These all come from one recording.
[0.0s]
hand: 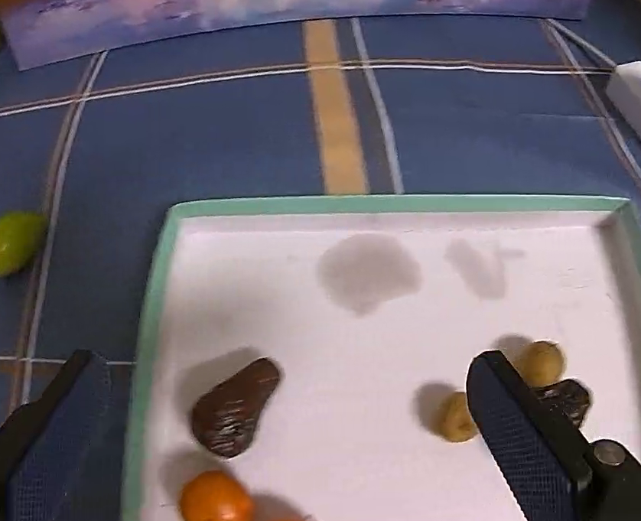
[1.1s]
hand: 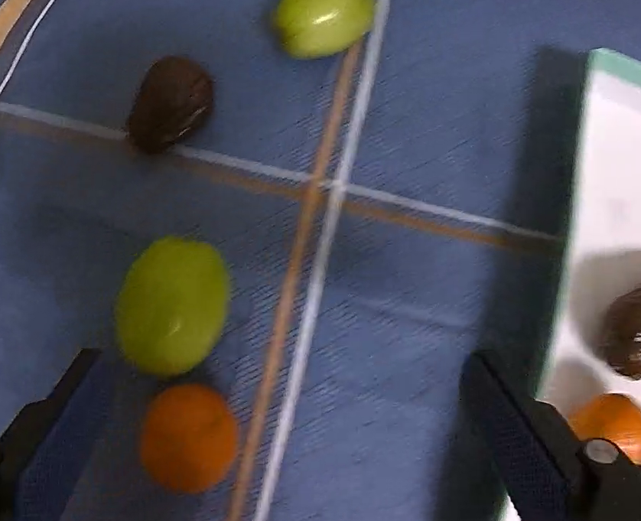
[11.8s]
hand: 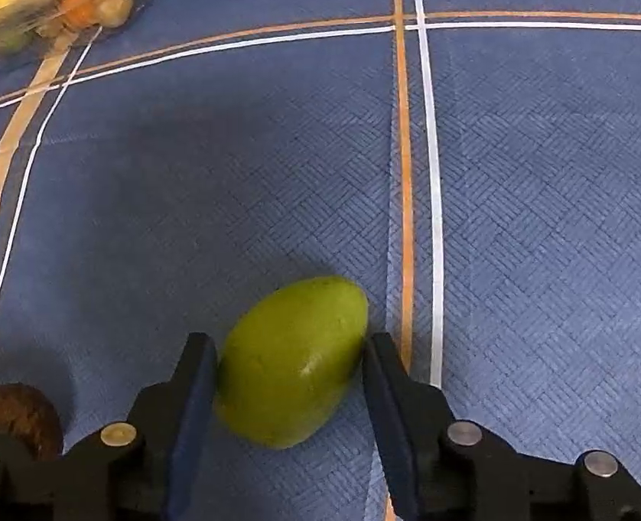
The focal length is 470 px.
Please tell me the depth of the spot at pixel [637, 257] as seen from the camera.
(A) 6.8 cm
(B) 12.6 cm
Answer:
(B) 12.6 cm
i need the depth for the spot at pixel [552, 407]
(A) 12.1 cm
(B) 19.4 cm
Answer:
(A) 12.1 cm
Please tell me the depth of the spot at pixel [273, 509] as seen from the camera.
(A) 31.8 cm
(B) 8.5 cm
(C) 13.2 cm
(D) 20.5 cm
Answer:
(C) 13.2 cm
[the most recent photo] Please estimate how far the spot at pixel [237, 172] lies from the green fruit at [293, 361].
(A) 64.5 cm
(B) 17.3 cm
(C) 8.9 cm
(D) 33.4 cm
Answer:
(C) 8.9 cm
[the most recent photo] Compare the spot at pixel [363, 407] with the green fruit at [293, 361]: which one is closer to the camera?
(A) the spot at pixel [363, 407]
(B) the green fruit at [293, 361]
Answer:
(B) the green fruit at [293, 361]
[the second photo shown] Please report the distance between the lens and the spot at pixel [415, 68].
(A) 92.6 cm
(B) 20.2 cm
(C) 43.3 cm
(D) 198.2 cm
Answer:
(B) 20.2 cm
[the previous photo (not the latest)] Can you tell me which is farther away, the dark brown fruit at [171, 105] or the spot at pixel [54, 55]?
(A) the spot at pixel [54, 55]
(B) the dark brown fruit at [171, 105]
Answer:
(A) the spot at pixel [54, 55]
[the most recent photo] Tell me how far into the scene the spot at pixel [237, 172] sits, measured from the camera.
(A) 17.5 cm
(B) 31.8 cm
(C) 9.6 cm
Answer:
(A) 17.5 cm
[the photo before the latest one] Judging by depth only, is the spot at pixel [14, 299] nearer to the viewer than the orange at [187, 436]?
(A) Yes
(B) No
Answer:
(B) No
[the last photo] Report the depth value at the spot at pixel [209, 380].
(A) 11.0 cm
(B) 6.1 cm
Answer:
(A) 11.0 cm
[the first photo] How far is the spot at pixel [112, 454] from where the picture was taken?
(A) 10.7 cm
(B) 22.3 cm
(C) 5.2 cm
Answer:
(B) 22.3 cm
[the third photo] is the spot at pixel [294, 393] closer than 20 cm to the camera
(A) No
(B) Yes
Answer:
(B) Yes
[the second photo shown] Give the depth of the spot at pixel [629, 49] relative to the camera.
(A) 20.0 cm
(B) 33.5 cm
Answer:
(A) 20.0 cm
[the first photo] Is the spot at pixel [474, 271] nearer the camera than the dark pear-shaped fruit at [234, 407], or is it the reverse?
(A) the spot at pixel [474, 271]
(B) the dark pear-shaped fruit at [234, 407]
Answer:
(B) the dark pear-shaped fruit at [234, 407]
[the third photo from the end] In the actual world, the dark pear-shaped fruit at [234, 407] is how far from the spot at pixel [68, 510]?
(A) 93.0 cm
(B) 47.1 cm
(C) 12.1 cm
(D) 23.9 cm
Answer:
(C) 12.1 cm
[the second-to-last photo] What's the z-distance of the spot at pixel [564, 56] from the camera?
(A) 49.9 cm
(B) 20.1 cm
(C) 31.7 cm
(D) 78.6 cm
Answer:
(B) 20.1 cm
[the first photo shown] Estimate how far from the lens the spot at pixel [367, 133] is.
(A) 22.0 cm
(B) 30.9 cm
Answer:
(B) 30.9 cm
